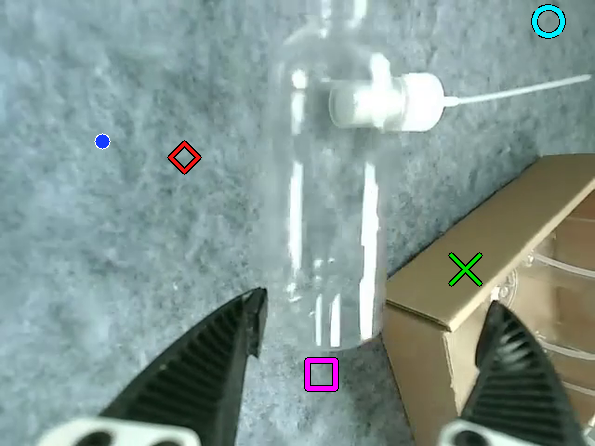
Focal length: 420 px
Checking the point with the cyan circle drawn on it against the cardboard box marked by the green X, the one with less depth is the cardboard box marked by the green X.
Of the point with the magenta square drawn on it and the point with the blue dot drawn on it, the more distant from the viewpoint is the point with the magenta square drawn on it.
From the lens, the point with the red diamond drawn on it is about 5.0 inches away.
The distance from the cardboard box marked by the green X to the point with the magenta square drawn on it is 2.9 inches.
